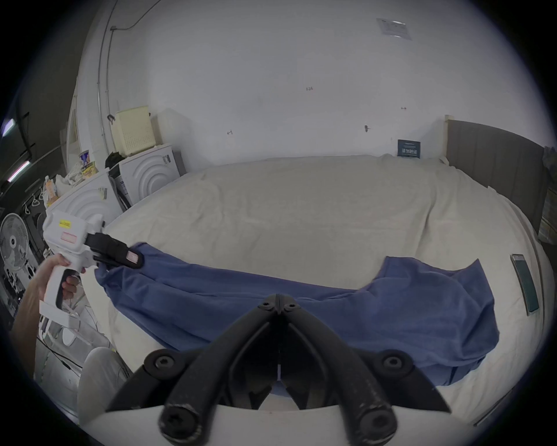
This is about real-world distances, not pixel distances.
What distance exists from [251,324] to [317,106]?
1.155m

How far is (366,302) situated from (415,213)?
27.8 centimetres

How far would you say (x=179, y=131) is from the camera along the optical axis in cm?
124.7

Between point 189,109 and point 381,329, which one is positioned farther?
point 189,109

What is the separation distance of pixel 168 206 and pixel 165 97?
1421 mm

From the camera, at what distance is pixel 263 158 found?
1176 millimetres

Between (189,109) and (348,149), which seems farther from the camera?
(189,109)

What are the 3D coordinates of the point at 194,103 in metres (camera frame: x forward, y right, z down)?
(1.054, -0.719, -1.029)

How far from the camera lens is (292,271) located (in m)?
0.250

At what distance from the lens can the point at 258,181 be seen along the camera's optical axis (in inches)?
25.18

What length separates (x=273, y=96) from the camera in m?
0.907

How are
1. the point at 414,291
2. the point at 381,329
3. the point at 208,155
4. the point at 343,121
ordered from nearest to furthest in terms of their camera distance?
the point at 381,329, the point at 414,291, the point at 343,121, the point at 208,155

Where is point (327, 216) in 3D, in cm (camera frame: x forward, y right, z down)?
(35.7, 10.8, -1.5)

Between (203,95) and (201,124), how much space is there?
25.5 centimetres

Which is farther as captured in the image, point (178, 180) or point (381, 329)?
point (178, 180)

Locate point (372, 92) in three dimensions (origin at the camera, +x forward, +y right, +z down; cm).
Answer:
(69.8, 57.9, -80.9)

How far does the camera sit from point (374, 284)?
18.2cm

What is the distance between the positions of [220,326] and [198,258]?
7.07 inches

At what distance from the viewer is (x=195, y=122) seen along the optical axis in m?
1.156

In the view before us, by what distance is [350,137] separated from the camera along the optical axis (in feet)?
2.993

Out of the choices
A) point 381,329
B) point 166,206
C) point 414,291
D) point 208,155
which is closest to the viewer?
point 381,329

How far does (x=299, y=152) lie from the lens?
1075mm

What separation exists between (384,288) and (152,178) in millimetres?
1541
